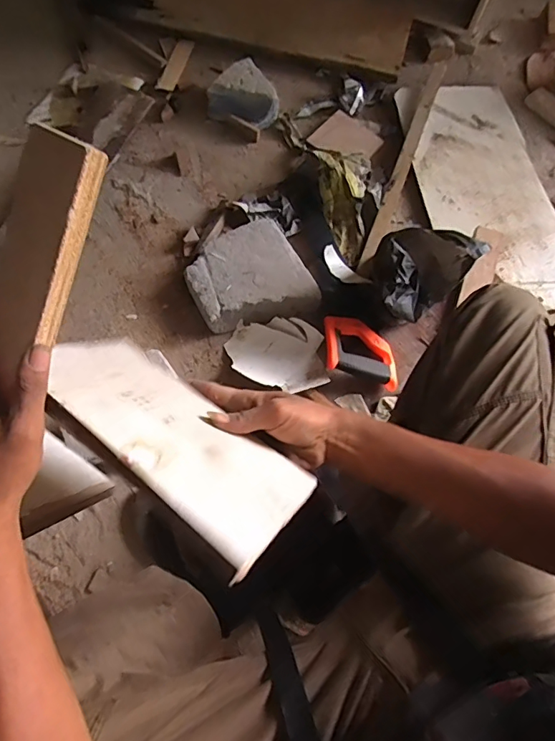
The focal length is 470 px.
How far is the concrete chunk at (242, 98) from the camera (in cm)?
99.4
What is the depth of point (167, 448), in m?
0.39
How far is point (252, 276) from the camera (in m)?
0.82
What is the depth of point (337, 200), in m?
0.90
